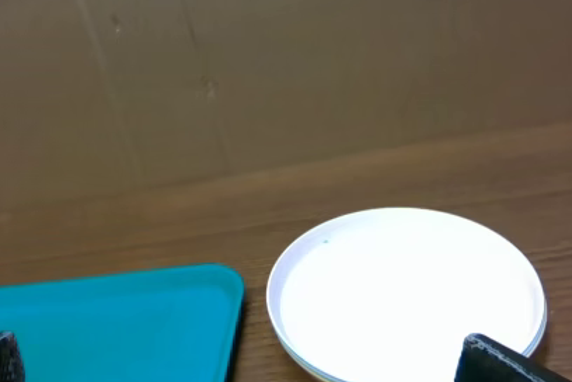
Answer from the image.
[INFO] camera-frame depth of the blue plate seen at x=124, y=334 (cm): 39.7
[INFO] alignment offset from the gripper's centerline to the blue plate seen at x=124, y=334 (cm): 10.0 to the left, 20.8 down
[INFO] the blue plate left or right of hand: left
